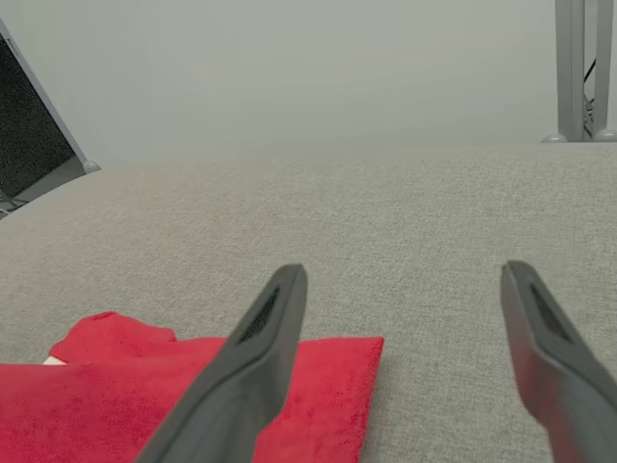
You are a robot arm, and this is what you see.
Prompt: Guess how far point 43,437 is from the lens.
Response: I'd say 22.8 cm.

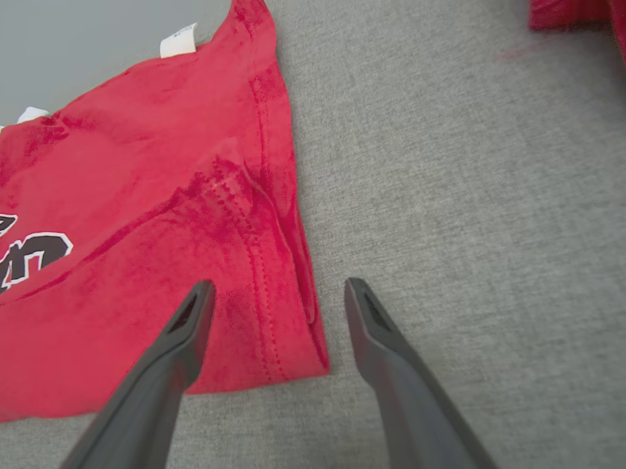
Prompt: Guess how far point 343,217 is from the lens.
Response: I'd say 12.5 cm.

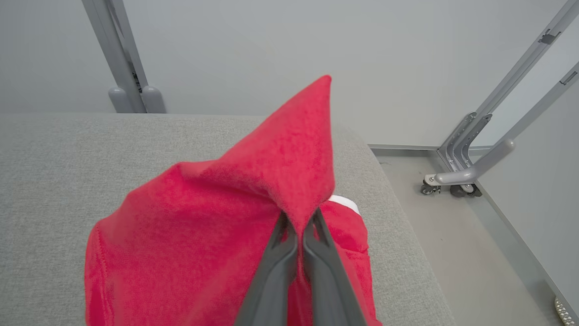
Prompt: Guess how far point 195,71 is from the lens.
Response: I'd say 58.8 cm.

